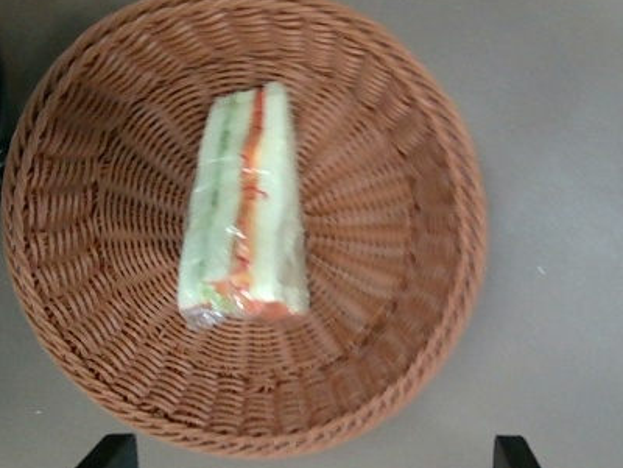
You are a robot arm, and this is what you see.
Point to the sandwich, then give the depth in cm. Answer "can't see it" if you can't see it.
Answer: <243, 203>, 32.5 cm
Find the basket and give the pixel. Answer "can't see it" if you can't see it.
Answer: <377, 334>
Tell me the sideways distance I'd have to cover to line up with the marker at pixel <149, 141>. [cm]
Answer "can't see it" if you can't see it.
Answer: can't see it
